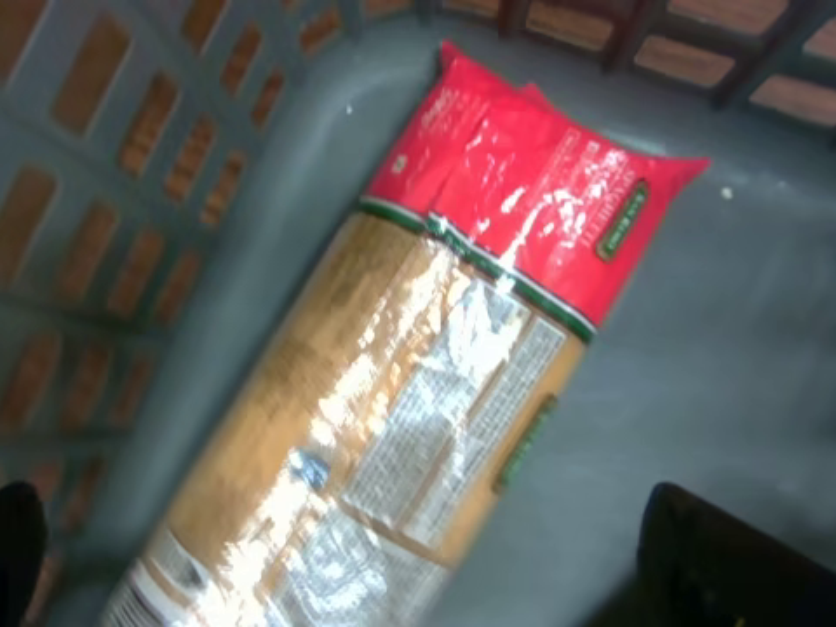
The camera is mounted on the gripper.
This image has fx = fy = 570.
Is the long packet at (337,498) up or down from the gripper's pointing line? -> Go down.
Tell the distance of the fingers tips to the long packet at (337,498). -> Estimated at 72 millimetres.
